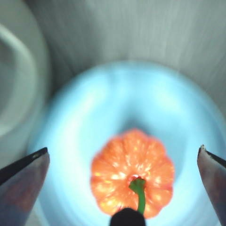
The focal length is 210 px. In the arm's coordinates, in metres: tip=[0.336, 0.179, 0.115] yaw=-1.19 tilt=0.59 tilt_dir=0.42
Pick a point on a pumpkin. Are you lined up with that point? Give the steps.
Pumpkin: pixel (133, 171)
Where the gripper would land: (125, 154)
Error right in the image ≈ 0.006 m
Error up in the image ≈ -0.013 m
Image right, in the arm's axes = (cos(yaw), sin(yaw)) = (cos(-1.19), sin(-1.19)) = (0.372, -0.928)
Image up, in the arm's axes = (-sin(yaw), cos(yaw)) = (0.928, 0.372)
Move = error right * image right + error up * image up = 0.006 * (0.372, -0.928) + (-0.013) * (0.928, 0.372) = (-0.010, -0.010) m
Target = tip + move = (0.336, 0.179) + (-0.010, -0.010) = (0.326, 0.169) m
Length of the move = sqrt((-0.010)^2 + (-0.010)^2) = 0.014 m
Lined up (within 0.02 m)? 0.014 < 0.02, so yes
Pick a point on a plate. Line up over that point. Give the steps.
Plate: pixel (191, 122)
Where the gripper would land: (125, 154)
Error right in the image ≈ 0.070 m
Error up in the image ≈ 0.035 m
Image right, in the arm's axes = (cos(yaw), sin(yaw)) = (cos(-1.19), sin(-1.19)) = (0.372, -0.928)
Image up, in the arm's axes = (-sin(yaw), cos(yaw)) = (0.928, 0.372)
Move = error right * image right + error up * image up = 0.070 * (0.372, -0.928) + 0.035 * (0.928, 0.372) = (0.059, -0.052) m
Target = tip + move = (0.336, 0.179) + (0.059, -0.052) = (0.395, 0.127) m
Length of the move = sqrt(0.059^2 + (-0.052)^2) = 0.079 m
Already lined up (within 0.02 m)? 0.079 >= 0.02, so no
